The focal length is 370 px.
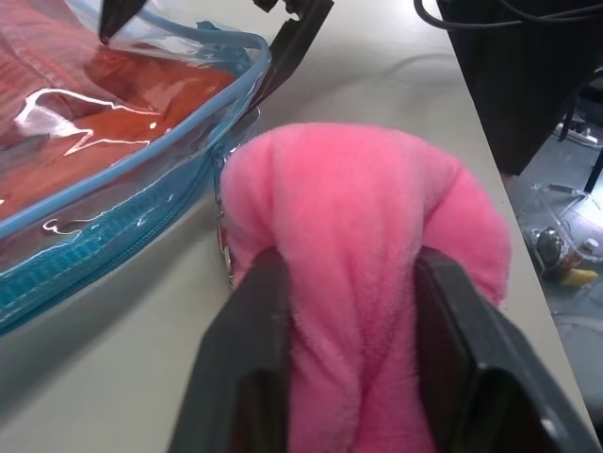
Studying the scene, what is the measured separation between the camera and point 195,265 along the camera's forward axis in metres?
0.151

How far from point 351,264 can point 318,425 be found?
3.1cm

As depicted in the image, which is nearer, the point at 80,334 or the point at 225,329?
the point at 225,329

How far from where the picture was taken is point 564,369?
13.6 centimetres

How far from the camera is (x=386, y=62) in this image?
0.312m

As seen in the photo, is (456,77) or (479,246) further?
(456,77)

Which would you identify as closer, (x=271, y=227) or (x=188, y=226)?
(x=271, y=227)

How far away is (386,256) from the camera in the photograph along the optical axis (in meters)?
0.074

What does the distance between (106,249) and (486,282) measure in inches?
4.76

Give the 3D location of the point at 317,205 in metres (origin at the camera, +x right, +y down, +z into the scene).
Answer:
(0.003, -0.005, 0.076)

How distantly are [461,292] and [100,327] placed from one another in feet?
0.384

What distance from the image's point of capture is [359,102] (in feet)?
0.845

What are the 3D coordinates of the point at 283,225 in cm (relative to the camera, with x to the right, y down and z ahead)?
(-0.4, -0.1, 7.9)

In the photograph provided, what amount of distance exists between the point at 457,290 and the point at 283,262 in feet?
0.108

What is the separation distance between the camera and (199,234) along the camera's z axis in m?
0.161

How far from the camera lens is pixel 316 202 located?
77 mm

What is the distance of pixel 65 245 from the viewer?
0.119 m
